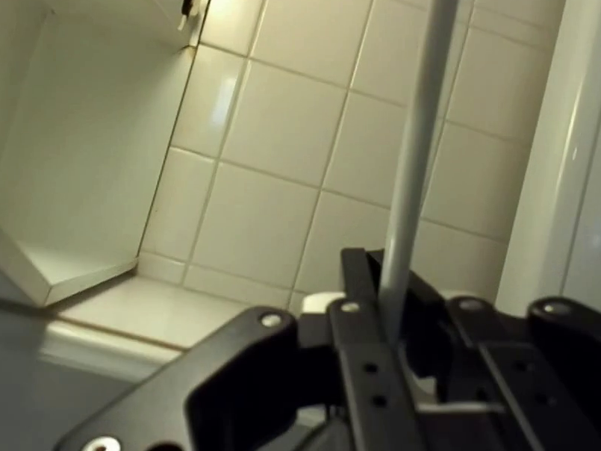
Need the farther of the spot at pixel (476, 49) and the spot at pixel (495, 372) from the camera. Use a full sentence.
Comparing the spot at pixel (476, 49) with the spot at pixel (495, 372), the object at greater depth is the spot at pixel (476, 49).
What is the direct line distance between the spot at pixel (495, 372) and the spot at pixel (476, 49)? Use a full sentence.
The distance of the spot at pixel (495, 372) from the spot at pixel (476, 49) is about 0.571 m.
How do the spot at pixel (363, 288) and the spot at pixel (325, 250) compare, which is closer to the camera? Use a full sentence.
Depth-wise, of the spot at pixel (363, 288) and the spot at pixel (325, 250), the nearer is the spot at pixel (363, 288).
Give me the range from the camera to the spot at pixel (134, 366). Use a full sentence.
Seen from the camera, the spot at pixel (134, 366) lies at a depth of 0.404 m.
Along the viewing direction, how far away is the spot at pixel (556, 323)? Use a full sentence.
In this image, the depth of the spot at pixel (556, 323) is roughly 0.119 m.
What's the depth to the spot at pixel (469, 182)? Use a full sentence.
The spot at pixel (469, 182) has a depth from the camera of 0.606 m.
